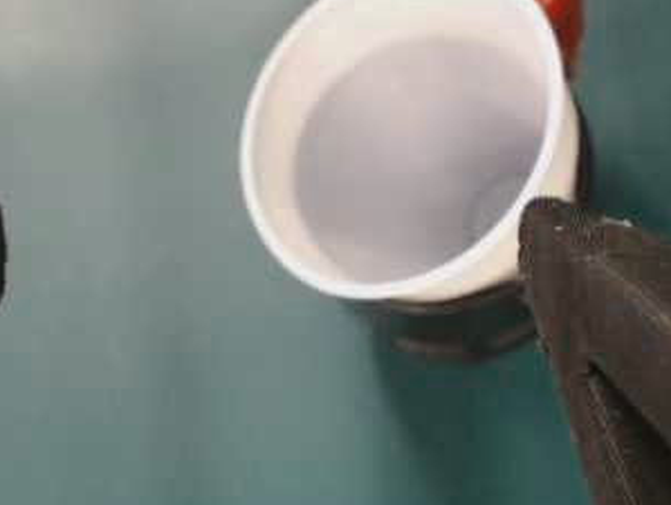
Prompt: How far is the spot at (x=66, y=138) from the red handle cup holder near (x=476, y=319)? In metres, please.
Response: About 0.15m.

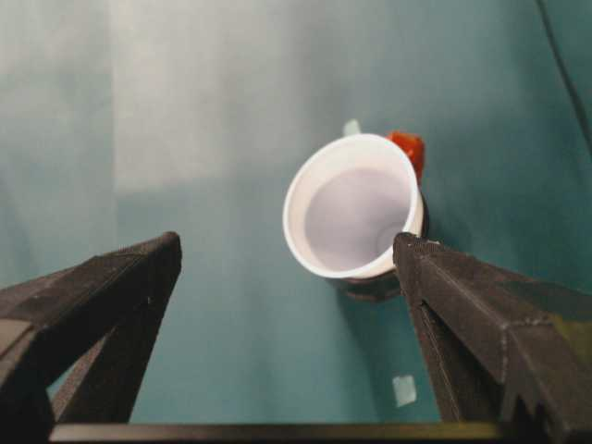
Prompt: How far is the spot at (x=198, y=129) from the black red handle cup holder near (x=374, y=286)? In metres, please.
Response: About 0.20m.

